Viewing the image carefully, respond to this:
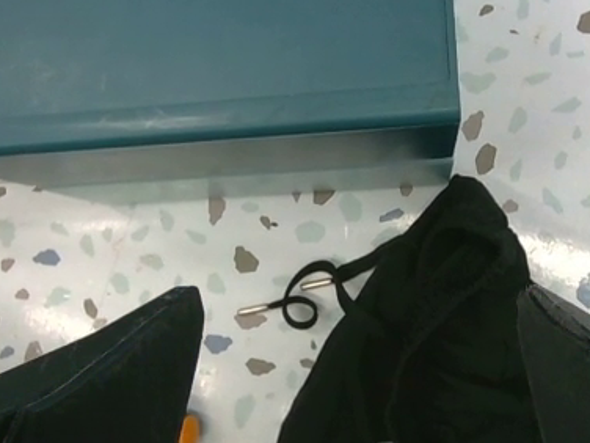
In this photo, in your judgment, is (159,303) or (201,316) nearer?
(159,303)

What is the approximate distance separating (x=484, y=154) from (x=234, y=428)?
9.34 inches

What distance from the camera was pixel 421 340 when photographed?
0.32 meters

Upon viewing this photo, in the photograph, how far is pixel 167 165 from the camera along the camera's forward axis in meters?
0.30

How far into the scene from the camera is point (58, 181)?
13.20 inches

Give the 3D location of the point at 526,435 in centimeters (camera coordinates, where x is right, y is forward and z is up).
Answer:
(12.9, 33.1, -12.0)

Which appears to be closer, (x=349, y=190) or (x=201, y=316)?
(x=201, y=316)

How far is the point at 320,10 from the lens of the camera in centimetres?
25.0

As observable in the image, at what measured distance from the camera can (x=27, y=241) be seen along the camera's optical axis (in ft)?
1.47

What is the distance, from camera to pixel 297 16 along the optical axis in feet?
0.83

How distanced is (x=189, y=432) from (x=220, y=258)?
112 mm

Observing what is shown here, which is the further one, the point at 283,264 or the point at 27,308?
the point at 27,308

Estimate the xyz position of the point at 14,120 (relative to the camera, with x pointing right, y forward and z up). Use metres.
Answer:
(-0.117, 0.273, 0.043)

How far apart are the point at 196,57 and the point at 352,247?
0.18m

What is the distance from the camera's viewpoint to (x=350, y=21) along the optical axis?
0.25 m

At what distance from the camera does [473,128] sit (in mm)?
388

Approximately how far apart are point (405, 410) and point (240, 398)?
115mm

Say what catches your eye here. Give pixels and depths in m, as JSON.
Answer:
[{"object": "black cloth", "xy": [476, 355], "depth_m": 0.338}]
